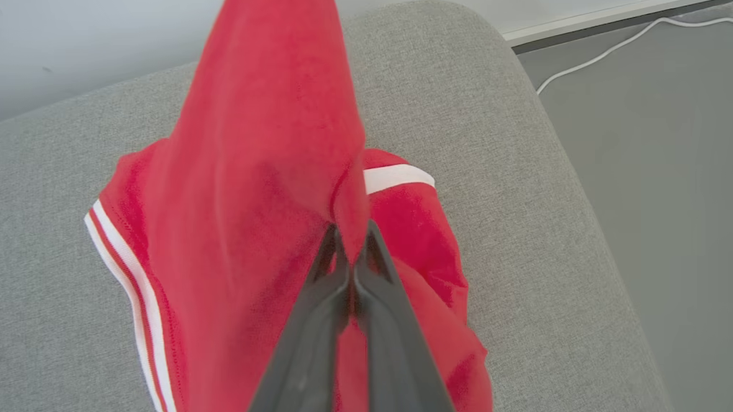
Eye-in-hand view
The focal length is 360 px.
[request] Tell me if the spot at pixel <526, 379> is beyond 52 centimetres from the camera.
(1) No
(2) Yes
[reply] (1) No
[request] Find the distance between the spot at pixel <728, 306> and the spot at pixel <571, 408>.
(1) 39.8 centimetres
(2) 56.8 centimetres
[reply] (2) 56.8 centimetres
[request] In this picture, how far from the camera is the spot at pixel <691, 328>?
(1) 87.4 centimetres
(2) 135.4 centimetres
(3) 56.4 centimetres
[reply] (3) 56.4 centimetres
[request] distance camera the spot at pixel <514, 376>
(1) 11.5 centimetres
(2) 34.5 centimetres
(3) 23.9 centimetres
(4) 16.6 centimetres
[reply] (3) 23.9 centimetres
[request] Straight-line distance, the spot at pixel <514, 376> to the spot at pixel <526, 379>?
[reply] 0.9 centimetres
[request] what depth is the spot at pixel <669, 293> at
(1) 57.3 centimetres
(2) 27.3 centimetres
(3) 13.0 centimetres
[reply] (1) 57.3 centimetres
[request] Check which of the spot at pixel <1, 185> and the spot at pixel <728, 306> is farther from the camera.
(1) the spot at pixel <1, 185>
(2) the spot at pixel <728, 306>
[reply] (2) the spot at pixel <728, 306>
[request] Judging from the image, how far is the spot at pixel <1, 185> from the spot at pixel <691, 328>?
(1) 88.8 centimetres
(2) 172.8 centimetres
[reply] (1) 88.8 centimetres
